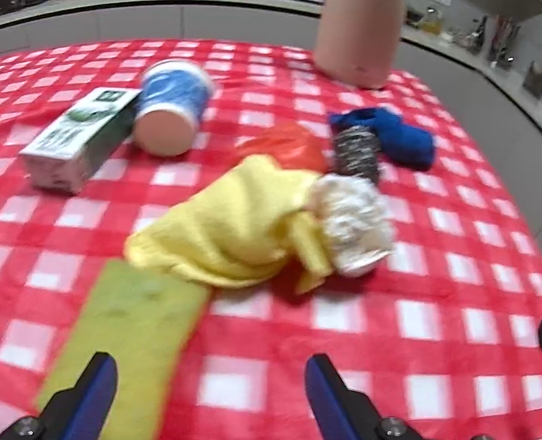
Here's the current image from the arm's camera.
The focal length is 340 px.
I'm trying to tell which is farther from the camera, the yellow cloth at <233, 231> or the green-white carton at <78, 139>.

The green-white carton

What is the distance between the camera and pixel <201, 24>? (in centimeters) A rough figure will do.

145cm

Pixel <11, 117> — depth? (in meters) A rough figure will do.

0.30m

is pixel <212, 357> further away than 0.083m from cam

Yes

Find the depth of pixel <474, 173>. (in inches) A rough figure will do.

15in

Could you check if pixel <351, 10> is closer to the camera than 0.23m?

No

